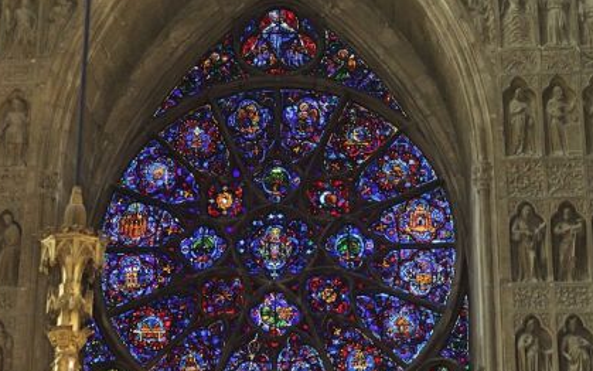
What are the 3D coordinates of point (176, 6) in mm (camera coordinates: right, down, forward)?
(-1367, -2034, 18583)

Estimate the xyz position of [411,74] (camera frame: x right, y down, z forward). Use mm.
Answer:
(1305, -1265, 18598)

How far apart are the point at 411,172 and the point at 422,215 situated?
568 mm

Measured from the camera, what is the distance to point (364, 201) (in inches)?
724

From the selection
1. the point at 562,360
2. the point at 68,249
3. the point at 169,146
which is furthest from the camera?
the point at 169,146

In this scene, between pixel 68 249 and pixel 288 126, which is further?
pixel 288 126

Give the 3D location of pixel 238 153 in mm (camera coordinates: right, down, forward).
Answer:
(-665, -365, 18712)

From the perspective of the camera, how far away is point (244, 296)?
704 inches

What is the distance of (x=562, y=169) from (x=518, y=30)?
5.22ft

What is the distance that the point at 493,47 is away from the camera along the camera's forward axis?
16928mm

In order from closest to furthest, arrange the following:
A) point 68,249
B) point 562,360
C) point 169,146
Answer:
point 68,249, point 562,360, point 169,146

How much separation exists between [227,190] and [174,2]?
7.24 ft

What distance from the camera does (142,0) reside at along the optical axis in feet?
58.0

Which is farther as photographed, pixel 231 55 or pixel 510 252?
pixel 231 55

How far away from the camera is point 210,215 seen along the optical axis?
18358 mm

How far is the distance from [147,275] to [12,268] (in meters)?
2.18

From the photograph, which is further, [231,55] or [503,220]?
[231,55]

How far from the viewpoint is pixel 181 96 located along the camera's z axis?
62.4 feet

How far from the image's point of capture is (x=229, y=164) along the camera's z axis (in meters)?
18.7

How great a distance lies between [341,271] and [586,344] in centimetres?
321

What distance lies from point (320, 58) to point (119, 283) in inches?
142

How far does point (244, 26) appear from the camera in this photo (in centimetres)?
1935

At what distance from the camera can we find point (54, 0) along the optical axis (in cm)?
1733
